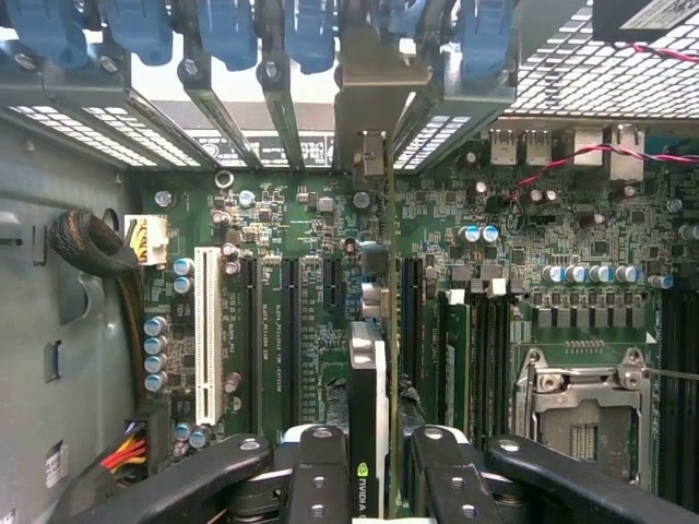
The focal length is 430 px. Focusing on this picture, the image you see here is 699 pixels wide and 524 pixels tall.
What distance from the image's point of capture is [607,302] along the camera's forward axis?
0.754 feet

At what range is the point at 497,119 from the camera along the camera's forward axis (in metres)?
0.192

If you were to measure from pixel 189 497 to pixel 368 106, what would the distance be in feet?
0.344

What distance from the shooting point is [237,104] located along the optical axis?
216mm

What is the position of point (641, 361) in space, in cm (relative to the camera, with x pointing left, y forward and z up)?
(-16.0, 23.2, -5.2)

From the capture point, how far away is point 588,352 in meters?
0.230

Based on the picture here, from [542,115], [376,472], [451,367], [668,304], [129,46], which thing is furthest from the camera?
[668,304]

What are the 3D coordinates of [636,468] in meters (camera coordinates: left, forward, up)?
(-0.157, 0.232, -0.111)

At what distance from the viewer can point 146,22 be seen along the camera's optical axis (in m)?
0.096

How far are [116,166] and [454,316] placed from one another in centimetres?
17.4

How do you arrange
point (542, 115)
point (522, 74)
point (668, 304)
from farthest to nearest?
point (668, 304), point (542, 115), point (522, 74)

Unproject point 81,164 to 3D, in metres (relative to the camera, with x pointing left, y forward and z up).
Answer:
(0.109, 0.174, 0.042)

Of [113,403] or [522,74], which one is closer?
[522,74]

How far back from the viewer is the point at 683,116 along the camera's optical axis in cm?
19.2

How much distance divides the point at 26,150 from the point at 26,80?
0.142ft

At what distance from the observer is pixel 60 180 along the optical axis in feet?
0.526

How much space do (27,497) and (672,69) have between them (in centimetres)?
25.9

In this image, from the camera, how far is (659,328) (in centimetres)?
23.3

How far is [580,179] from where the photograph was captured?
22.1cm

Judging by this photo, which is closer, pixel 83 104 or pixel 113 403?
pixel 83 104

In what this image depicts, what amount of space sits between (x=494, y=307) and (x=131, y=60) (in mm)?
189

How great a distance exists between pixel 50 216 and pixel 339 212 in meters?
0.124

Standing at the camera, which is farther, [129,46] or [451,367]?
[451,367]
